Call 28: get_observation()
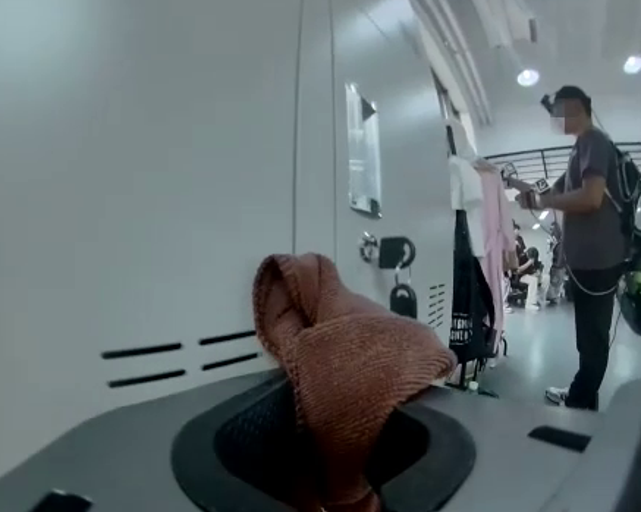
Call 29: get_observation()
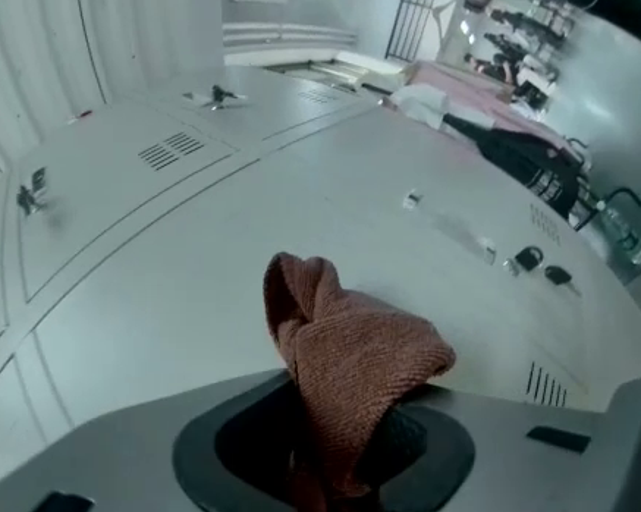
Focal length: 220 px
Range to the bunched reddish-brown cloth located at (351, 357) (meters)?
Roughly 0.078 m.
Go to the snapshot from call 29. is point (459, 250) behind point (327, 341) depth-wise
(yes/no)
Yes.
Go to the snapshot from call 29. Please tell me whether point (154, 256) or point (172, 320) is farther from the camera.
Point (154, 256) is further away.
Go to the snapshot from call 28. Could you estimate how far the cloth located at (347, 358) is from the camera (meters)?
The cloth located at (347, 358) sits about 0.082 m away.
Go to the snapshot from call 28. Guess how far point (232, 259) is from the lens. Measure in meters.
0.088 m from the camera.
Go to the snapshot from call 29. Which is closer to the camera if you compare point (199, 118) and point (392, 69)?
Point (199, 118).
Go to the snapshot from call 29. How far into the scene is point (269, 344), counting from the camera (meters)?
About 0.120 m.
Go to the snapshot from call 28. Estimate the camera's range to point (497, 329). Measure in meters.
That's 0.943 m.
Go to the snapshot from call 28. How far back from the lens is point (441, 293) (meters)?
Point (441, 293) sits about 0.281 m away.
